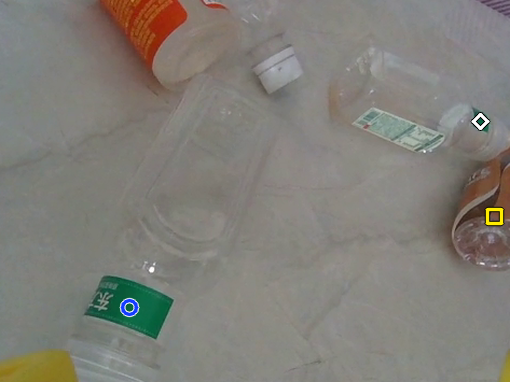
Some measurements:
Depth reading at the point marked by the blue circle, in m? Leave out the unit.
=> 0.178
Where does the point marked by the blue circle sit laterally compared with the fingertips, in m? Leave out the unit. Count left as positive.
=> +0.066
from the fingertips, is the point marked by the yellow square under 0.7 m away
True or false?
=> true
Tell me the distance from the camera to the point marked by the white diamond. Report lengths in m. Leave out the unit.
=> 0.355
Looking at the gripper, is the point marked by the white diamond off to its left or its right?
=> right
